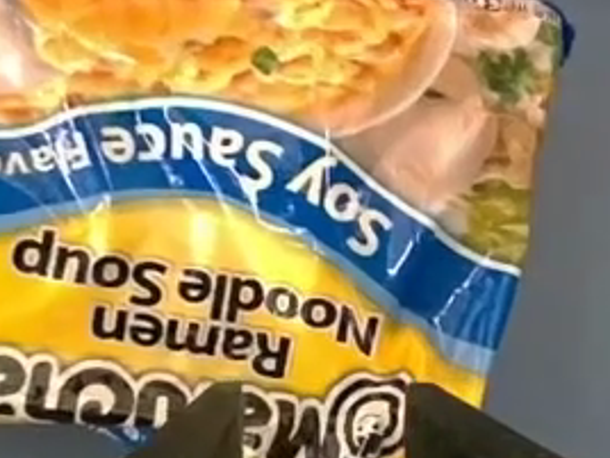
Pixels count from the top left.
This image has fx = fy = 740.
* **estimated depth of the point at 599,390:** 16.9 centimetres
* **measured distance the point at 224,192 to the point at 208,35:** 2.8 centimetres
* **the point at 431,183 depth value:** 13.9 centimetres
